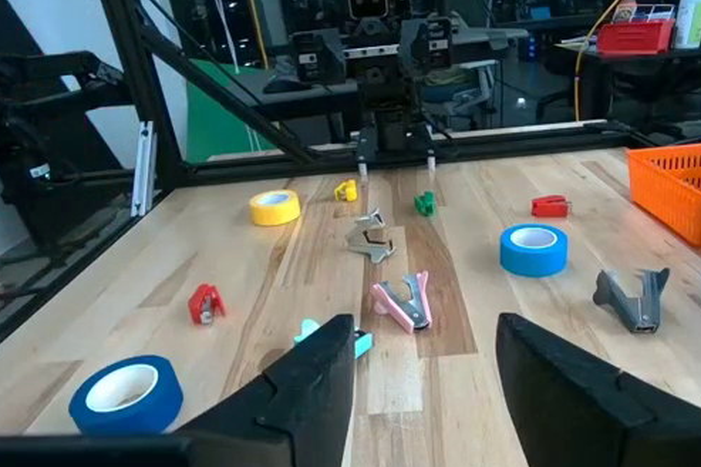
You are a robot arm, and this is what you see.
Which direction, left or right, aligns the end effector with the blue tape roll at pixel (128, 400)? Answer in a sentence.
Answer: To bring the tool in line with the blue tape roll at pixel (128, 400), nudge it left.
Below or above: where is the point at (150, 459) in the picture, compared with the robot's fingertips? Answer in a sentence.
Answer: In the picture, the point at (150, 459) is below the robot's fingertips.
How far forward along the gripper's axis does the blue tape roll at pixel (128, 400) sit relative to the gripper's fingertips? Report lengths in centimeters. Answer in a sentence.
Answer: Ignoring sideways offset, the blue tape roll at pixel (128, 400) is ahead of the fingertips along the tool axis by 14.8 cm.
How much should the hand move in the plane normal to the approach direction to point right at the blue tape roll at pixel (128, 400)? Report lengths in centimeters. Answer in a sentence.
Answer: The gripper should go 18.0 cm to the left and 13.8 cm down.
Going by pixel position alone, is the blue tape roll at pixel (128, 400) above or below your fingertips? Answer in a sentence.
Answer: In the frame, the blue tape roll at pixel (128, 400) is below the fingertips.
